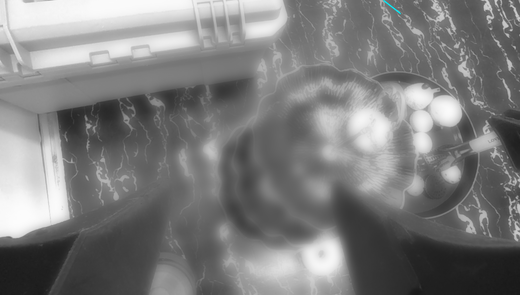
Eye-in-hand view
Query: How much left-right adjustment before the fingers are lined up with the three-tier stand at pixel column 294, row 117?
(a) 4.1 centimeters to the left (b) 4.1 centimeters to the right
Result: (b)
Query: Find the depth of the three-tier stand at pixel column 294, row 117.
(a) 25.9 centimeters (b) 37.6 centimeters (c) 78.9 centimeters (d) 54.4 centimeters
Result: (a)
